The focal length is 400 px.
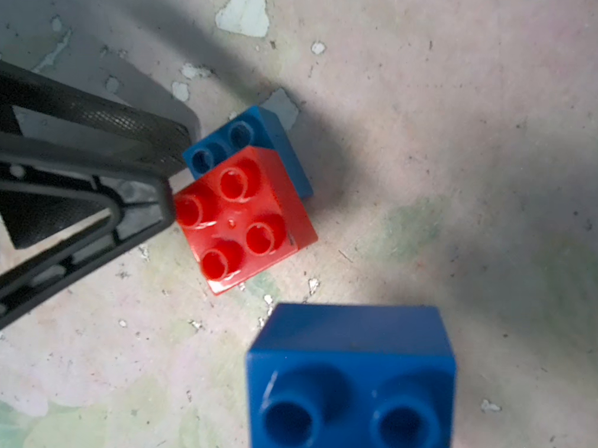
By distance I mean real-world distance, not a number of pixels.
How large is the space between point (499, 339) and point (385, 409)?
9.4 cm

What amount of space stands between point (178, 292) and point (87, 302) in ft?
0.151

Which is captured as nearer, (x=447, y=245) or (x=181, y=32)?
(x=447, y=245)

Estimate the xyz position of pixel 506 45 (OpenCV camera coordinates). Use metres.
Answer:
(0.070, -0.056, 0.127)

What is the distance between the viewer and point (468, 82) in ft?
0.433

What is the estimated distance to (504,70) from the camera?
12.8cm

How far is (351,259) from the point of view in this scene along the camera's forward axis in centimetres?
15.0

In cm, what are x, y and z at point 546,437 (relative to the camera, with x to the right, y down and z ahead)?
(8.9, 7.2, 13.3)

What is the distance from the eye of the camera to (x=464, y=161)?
135mm

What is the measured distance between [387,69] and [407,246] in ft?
0.196

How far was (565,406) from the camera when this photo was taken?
0.427ft

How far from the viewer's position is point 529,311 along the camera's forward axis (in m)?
0.132

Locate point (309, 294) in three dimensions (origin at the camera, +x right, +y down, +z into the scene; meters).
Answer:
(0.005, 0.026, 0.157)

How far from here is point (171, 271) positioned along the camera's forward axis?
0.574 ft

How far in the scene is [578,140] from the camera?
0.123 m

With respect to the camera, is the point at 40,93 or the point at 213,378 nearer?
the point at 40,93

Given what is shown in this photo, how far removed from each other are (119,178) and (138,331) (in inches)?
3.76

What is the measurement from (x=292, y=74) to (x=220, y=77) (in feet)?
0.096

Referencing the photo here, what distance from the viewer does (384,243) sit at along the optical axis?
14.6cm

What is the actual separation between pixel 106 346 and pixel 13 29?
135 millimetres

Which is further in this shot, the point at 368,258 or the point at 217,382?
the point at 217,382
